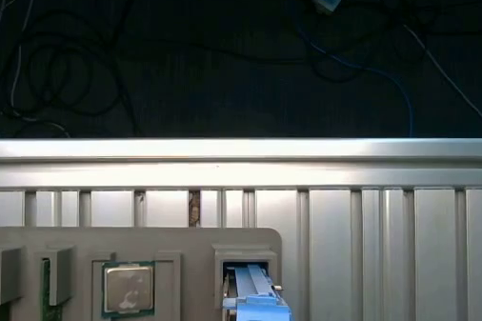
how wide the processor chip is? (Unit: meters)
0.033 m.
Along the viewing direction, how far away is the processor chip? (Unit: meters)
0.256 m.
